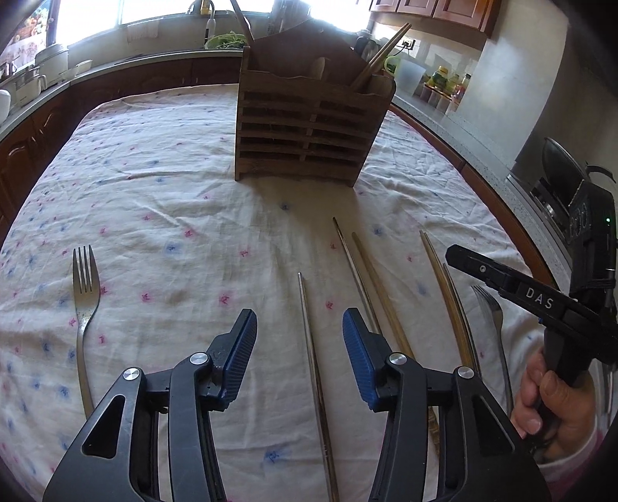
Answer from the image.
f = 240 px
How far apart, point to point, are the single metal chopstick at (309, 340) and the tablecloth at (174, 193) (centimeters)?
18.1
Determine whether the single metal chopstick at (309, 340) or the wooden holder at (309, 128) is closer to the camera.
single metal chopstick
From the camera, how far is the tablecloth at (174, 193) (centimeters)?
20.6
